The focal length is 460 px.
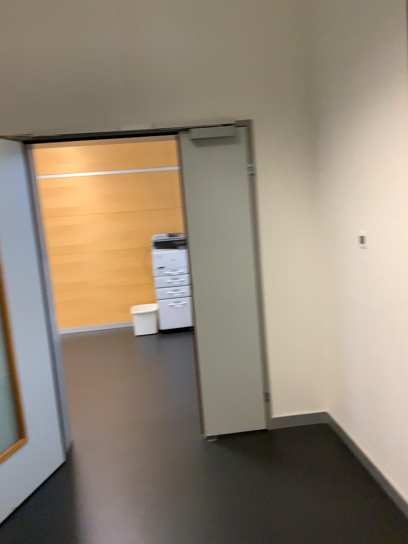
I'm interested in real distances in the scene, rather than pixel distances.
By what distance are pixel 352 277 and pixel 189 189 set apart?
113 centimetres

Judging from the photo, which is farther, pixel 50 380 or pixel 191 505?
pixel 50 380

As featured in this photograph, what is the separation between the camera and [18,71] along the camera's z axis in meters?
2.65

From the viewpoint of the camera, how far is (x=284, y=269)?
300cm

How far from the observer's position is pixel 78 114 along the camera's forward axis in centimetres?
272

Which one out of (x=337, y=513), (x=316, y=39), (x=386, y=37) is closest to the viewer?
(x=386, y=37)

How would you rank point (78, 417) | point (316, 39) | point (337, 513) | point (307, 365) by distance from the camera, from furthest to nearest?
point (78, 417) → point (307, 365) → point (316, 39) → point (337, 513)

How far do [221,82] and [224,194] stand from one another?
683 mm

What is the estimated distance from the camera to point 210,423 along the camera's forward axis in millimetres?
3040

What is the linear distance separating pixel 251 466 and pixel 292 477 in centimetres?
26

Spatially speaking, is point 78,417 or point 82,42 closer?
point 82,42

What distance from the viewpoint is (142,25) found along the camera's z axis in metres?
2.70

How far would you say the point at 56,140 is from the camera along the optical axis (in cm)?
273

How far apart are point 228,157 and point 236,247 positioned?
571 millimetres

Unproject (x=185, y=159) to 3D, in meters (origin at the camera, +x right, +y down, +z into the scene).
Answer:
(-0.12, -0.70, 2.83)

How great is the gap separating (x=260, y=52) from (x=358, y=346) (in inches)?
72.9

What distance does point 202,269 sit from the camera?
2930 millimetres

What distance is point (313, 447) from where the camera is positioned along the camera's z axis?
282 centimetres

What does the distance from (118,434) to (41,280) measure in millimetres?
1201

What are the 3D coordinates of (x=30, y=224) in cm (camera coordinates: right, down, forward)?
(-106, -29, 279)

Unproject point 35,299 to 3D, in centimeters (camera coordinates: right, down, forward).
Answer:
(-105, 17, 283)

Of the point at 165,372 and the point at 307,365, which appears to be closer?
the point at 307,365

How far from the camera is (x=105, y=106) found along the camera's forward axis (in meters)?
2.74
